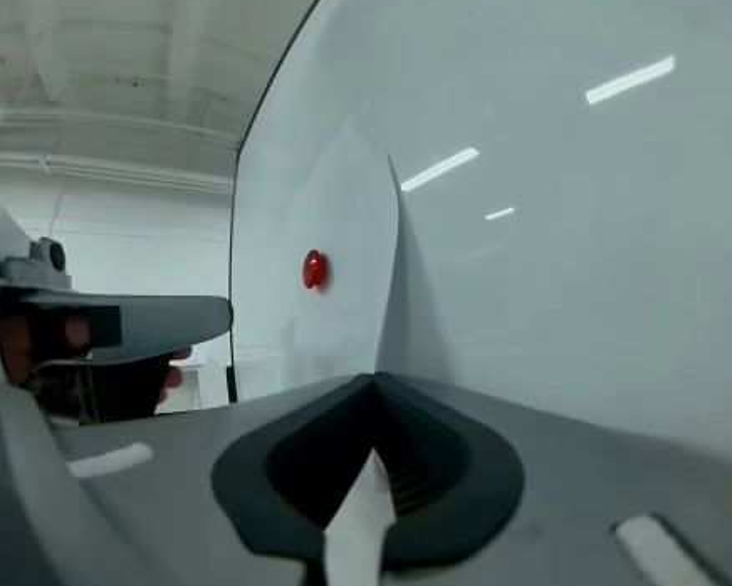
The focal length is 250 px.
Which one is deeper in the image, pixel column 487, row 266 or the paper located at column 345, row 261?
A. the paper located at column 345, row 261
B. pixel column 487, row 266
A.
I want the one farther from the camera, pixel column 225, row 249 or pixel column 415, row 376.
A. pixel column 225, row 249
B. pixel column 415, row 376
A.
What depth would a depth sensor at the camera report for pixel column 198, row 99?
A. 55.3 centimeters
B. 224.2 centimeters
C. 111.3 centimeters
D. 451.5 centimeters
B.
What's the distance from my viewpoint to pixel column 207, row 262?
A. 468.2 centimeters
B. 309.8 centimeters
B.
